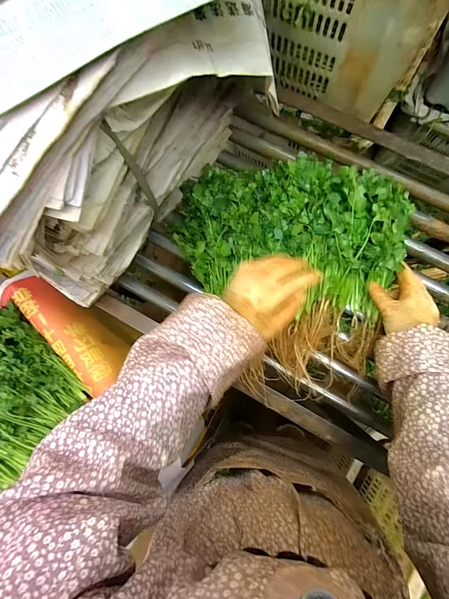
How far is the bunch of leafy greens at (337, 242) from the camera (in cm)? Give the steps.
Edge pixels: (171, 229), (409, 229)
True size ≈ 36.0 cm
Size in pixels = 409 - 171 = 238 px
Focal length ≈ 300 px
Distance from the camera = focal length * true size / size in pixels = 300 * 36.0 / 238 = 45.4 cm
